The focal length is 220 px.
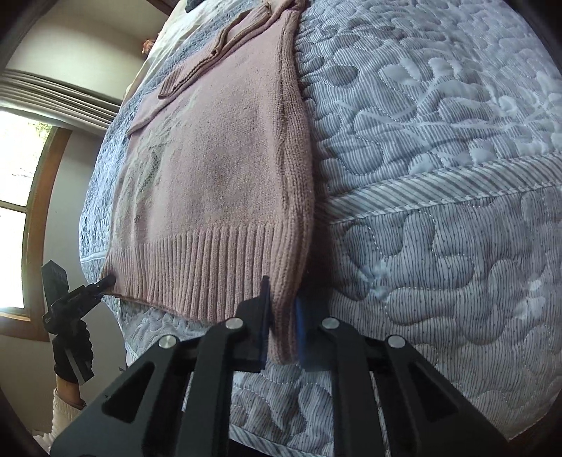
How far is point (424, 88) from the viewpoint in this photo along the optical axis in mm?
83

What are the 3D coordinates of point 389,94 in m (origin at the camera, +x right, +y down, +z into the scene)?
(0.062, -0.079, 0.096)

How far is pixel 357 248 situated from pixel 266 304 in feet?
0.173

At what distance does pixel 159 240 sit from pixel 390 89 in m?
0.248

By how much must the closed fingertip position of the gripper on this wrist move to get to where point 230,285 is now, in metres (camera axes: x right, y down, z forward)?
(-0.037, 0.002, 0.015)

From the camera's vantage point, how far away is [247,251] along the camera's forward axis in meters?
0.142

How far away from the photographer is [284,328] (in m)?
0.100

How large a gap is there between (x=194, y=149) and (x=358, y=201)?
6.72 inches

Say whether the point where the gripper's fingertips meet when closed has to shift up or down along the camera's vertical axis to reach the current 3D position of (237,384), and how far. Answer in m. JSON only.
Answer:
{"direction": "down", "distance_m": 0.068}

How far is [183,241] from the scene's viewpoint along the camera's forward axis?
18.3 cm

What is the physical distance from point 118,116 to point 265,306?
1015 mm

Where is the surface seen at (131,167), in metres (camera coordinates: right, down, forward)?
(-0.266, -0.112, 0.303)

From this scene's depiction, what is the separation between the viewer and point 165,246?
7.88 inches

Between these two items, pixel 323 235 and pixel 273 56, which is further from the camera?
pixel 273 56

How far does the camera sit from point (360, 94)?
0.106m

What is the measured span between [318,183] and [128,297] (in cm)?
31.4

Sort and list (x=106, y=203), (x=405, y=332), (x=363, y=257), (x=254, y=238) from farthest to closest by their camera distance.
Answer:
(x=106, y=203)
(x=254, y=238)
(x=363, y=257)
(x=405, y=332)

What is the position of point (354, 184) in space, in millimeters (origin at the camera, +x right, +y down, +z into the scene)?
(39, -25, 109)

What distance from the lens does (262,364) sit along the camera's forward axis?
0.066m

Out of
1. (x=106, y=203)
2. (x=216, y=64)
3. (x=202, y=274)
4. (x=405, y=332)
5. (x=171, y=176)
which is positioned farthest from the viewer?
(x=106, y=203)

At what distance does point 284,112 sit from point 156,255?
200 millimetres

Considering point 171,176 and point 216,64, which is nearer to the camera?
point 171,176

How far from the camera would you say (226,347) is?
0.065m

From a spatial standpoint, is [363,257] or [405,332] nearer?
[405,332]

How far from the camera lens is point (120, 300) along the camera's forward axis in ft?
1.004

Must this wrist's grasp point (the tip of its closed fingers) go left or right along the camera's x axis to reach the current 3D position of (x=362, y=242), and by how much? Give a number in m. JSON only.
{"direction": "right", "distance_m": 0.040}

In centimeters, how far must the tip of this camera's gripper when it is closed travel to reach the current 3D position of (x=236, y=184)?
8.5
